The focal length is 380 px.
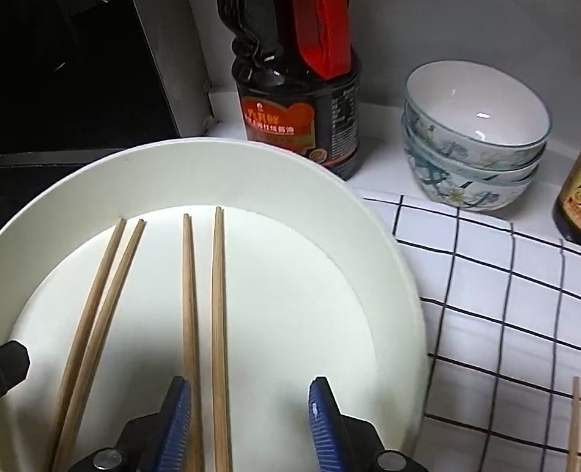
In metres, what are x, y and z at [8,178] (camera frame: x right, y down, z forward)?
(-0.388, -0.101, 0.421)

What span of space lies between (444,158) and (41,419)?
32.3cm

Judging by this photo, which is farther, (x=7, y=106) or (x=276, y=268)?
(x=7, y=106)

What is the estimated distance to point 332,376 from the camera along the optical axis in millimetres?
195

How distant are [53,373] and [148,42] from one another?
0.273m

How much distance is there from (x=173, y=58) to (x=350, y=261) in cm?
25.3

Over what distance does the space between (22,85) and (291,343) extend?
1.364ft

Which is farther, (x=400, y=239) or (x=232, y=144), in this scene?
(x=400, y=239)

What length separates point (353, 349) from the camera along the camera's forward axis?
20.4 centimetres

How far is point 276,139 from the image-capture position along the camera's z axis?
0.946 feet

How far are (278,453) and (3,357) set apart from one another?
0.140 meters

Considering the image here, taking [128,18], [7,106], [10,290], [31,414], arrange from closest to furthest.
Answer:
[31,414]
[10,290]
[128,18]
[7,106]

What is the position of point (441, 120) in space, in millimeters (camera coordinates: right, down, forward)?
(107, -85, 245)

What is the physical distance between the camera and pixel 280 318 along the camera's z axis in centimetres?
22.0

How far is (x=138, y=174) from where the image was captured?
26.2 cm

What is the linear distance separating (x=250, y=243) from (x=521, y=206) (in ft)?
0.816

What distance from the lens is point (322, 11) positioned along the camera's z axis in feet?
0.696

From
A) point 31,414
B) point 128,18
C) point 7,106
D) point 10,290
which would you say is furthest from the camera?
point 7,106

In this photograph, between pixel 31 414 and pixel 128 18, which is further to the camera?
pixel 128 18

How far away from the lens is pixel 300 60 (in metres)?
0.250

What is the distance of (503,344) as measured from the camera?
22.1cm

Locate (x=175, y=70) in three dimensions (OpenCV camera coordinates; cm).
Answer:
(-10.4, -16.3, 32.5)

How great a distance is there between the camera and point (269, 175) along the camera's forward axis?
24.4cm
